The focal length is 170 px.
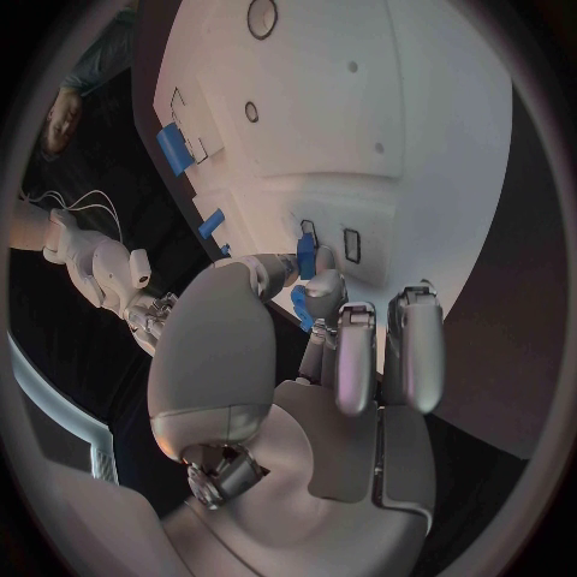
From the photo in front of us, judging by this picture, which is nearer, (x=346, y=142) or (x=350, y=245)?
(x=346, y=142)

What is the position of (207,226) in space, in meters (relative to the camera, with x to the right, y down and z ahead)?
(-0.107, -0.065, 0.193)

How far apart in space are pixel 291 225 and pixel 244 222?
92 millimetres

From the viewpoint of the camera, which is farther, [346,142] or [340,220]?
[340,220]

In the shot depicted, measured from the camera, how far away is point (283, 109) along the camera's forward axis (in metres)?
0.072

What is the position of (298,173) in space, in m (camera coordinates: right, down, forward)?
(0.006, -0.064, 0.104)

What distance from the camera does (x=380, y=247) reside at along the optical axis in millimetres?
92

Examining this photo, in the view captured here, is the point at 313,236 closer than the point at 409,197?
No

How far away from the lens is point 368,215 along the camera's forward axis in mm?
85

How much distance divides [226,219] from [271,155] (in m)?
0.129

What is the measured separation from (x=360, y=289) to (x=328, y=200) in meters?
0.073

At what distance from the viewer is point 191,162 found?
0.575 feet

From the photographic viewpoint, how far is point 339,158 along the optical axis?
73 millimetres

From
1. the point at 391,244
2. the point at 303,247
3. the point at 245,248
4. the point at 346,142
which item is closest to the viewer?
the point at 346,142

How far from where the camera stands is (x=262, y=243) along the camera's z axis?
209 mm

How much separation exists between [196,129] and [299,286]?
183 mm

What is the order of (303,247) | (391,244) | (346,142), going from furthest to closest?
(303,247) > (391,244) > (346,142)

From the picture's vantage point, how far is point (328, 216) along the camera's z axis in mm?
106

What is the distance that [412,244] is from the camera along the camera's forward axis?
0.079 meters

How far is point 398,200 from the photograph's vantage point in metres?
0.071

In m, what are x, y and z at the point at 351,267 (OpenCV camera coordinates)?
(0.048, -0.013, 0.122)

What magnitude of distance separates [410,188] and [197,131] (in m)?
0.170

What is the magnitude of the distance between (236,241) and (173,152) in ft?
0.452
